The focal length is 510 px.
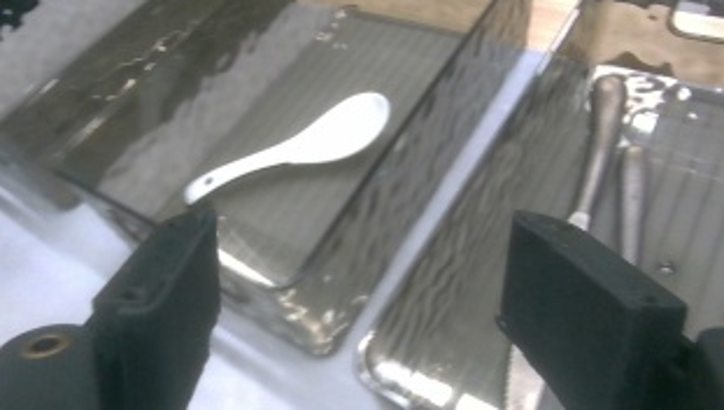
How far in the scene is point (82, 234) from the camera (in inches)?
12.19

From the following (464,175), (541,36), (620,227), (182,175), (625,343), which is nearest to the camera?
(625,343)

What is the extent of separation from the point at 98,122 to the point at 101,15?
24.6 cm

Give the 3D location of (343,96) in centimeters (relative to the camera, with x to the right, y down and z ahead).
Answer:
(-1.4, -7.4, 34.6)

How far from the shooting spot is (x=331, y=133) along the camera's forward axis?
30.5 centimetres

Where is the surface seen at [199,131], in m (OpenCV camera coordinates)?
(-0.105, -0.047, 0.319)

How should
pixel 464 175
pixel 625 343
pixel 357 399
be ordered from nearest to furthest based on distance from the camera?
pixel 625 343, pixel 357 399, pixel 464 175

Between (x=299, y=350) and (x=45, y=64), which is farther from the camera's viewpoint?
(x=45, y=64)

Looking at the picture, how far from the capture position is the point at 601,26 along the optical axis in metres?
0.31

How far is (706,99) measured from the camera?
0.30 meters

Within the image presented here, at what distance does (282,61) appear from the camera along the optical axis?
1.205 feet

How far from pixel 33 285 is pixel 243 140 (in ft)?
0.52

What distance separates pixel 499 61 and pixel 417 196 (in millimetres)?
104

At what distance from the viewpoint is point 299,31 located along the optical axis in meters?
0.37

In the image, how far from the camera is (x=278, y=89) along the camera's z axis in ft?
1.18

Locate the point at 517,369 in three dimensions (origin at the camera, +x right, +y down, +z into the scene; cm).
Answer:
(6.6, 7.0, 22.2)

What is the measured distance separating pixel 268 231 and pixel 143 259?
0.21 m

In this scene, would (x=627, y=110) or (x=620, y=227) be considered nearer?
(x=620, y=227)

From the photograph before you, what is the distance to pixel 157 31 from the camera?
33.0 cm

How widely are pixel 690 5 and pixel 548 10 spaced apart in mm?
104

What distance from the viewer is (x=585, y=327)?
0.08m

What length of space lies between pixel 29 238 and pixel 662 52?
1.324ft

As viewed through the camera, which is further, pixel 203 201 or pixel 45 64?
pixel 45 64
